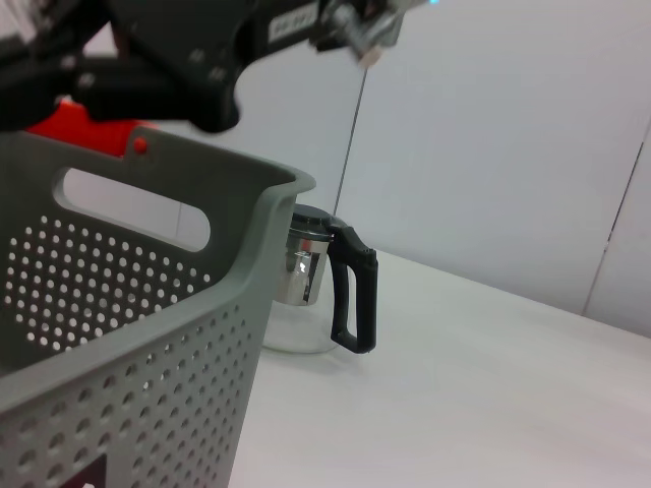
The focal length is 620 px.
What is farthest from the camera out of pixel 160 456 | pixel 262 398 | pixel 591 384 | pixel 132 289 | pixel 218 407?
pixel 591 384

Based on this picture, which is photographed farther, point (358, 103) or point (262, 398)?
point (358, 103)

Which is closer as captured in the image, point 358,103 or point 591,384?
point 591,384

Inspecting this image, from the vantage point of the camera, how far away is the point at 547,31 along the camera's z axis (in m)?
0.819

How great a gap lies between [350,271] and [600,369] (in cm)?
32.5

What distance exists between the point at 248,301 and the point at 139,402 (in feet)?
0.251

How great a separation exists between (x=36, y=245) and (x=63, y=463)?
24.9 centimetres

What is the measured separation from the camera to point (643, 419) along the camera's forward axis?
58.6 cm

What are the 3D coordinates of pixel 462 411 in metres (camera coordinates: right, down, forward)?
(0.121, 0.138, 0.526)

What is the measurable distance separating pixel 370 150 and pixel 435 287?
242mm

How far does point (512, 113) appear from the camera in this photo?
33.81 inches

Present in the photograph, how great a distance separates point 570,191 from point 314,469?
606 mm

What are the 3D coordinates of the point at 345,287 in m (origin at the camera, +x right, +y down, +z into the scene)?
(0.023, 0.034, 0.546)

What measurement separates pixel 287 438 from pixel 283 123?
488mm

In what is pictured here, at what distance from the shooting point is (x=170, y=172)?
1.175 ft

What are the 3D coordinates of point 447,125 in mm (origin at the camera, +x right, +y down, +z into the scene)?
(184, -178, 896)

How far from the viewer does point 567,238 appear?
2.850ft

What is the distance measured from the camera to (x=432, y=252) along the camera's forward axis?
0.947 metres

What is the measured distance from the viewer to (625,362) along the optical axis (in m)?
0.721

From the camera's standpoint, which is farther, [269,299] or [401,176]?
[401,176]

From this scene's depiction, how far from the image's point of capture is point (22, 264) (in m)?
0.403

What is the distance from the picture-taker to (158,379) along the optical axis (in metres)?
0.219

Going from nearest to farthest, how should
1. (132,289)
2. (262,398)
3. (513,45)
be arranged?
(132,289) < (262,398) < (513,45)
